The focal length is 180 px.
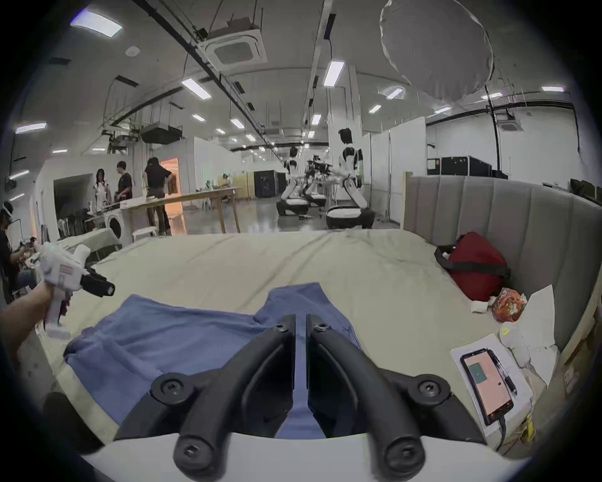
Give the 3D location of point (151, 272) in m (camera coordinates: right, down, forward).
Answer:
(-0.618, 0.129, 0.561)

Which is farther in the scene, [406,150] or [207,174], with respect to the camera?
[207,174]

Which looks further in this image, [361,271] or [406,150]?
[406,150]

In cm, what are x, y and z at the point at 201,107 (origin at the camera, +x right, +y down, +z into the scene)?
(-440.4, -592.8, 560.7)

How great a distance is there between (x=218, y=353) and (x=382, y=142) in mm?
3888

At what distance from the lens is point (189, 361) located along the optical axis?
0.235 metres

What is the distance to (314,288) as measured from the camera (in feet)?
1.464

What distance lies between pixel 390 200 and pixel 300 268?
3032 millimetres

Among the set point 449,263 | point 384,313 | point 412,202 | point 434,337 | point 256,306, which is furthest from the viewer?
point 412,202

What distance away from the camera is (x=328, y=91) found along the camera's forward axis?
4.557 meters

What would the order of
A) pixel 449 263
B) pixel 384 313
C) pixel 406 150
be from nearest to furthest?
1. pixel 384 313
2. pixel 449 263
3. pixel 406 150

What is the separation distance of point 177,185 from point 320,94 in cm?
672.5

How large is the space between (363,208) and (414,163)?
1083mm

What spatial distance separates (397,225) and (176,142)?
808.2cm

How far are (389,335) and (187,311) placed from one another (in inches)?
18.32

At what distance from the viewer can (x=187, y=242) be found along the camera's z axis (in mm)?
933

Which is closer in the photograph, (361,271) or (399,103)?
(361,271)

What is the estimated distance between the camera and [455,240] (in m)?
0.556

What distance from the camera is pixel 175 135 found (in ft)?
16.180

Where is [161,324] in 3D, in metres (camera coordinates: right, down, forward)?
(-0.334, 0.198, 0.310)

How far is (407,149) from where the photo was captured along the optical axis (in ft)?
7.364

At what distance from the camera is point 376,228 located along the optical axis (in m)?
2.684

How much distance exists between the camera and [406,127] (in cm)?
209.9
